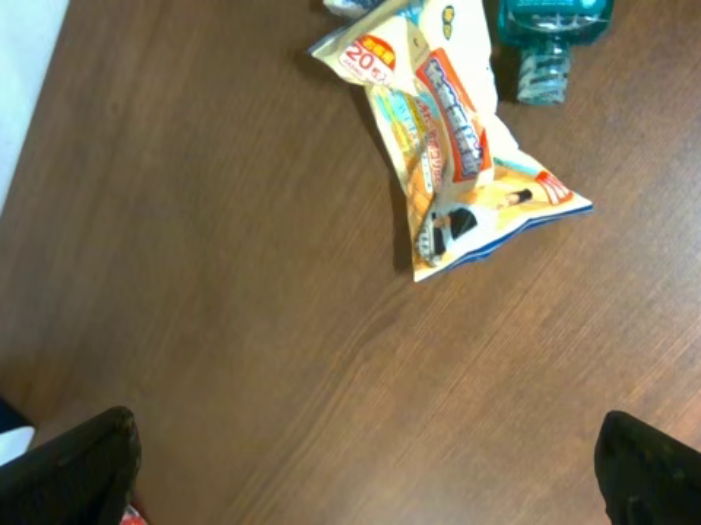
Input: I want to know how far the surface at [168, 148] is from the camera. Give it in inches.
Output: 17.6 in
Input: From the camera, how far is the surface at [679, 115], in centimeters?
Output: 31.8 cm
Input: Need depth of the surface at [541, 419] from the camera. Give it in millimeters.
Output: 377 mm
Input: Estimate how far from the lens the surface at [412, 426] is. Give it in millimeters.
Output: 412 mm
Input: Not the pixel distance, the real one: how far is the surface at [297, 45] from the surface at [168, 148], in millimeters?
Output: 155 mm
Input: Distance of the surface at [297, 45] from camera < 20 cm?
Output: no
